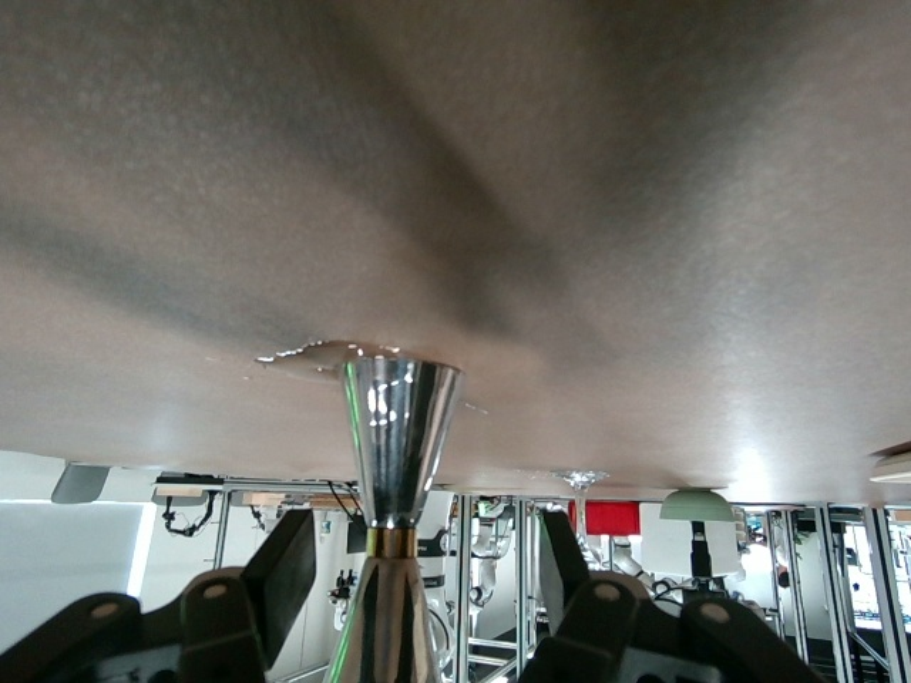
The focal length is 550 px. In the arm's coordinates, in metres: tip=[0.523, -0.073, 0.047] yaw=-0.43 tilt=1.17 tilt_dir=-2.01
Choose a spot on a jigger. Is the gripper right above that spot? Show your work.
Jigger: at (397, 443)
Going straight down, the gripper lands at: (425, 556)
Gap right in the image: about -0.008 m
Gap up in the image: about 0.011 m
Image right, in the arm's axes = (cos(yaw), sin(yaw)) = (cos(-0.43), sin(-0.43)) = (0.909, -0.417)
Image up, in the arm's axes = (-sin(yaw), cos(yaw)) = (0.417, 0.909)
Move = gap right * image right + gap up * image up = -0.008 * (0.909, -0.417) + 0.011 * (0.417, 0.909) = (-0.003, 0.013) m
Goal = tip + move = (0.523, -0.073) + (-0.003, 0.013) = (0.520, -0.060) m
Length of the move = sqrt((-0.003)^2 + 0.013^2) = 0.013 m
Lined up (within 0.02 m)? 0.013 < 0.02, so yes
